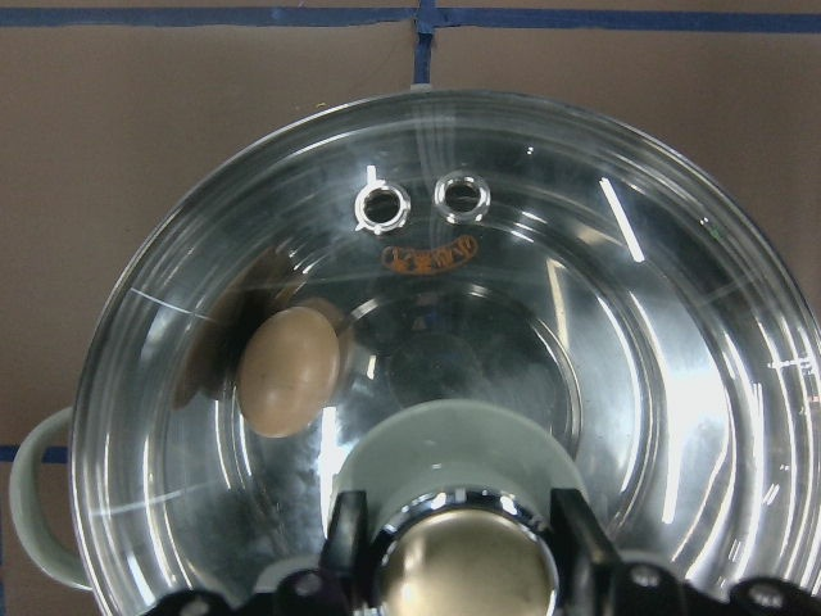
**Tell me the distance from the viewpoint to the tan egg at (x=289, y=365). (Unit: centimeters)**
24.1 centimeters

**The tan egg at (x=289, y=365) — how wide is it in reality? (Unit: centimeters)**
4.0 centimeters

**what is distance of the lid at (x=515, y=253) to the camera
(Unit: centimeters)**
26.3 centimeters

